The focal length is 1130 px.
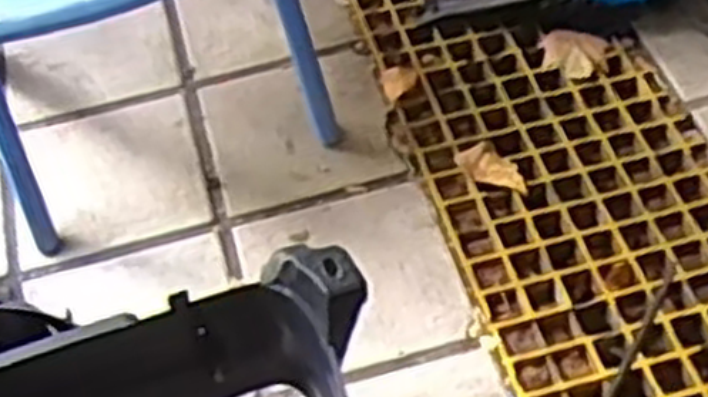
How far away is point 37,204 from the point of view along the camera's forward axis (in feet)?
3.689

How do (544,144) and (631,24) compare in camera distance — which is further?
(631,24)

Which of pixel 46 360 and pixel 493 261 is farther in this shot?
pixel 493 261

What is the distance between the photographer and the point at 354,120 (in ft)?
4.077

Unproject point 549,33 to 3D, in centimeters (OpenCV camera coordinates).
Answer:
(22.9, -19.4, 132.5)

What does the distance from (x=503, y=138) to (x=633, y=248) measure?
0.613 feet

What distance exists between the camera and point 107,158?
4.074ft

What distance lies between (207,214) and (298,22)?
0.723 ft

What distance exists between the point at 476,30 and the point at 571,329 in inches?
16.57

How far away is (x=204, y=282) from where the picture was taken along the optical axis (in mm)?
1113

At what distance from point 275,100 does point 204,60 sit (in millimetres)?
125

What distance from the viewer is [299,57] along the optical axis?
1164mm

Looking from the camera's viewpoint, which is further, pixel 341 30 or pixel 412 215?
pixel 341 30

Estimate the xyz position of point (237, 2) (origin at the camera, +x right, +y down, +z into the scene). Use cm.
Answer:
(-14.2, -23.9, 137.0)

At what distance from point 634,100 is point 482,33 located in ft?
0.661

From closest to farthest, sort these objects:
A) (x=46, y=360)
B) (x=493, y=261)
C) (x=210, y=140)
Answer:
(x=46, y=360), (x=493, y=261), (x=210, y=140)

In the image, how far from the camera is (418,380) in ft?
3.380

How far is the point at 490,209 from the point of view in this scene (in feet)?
3.773

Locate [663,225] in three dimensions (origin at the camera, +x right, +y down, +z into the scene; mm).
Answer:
(311, 27, 1139)

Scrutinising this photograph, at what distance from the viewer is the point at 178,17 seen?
1365mm

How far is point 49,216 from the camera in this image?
3.728 feet

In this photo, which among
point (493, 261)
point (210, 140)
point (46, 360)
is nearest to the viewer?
point (46, 360)

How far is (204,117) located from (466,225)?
0.331 m
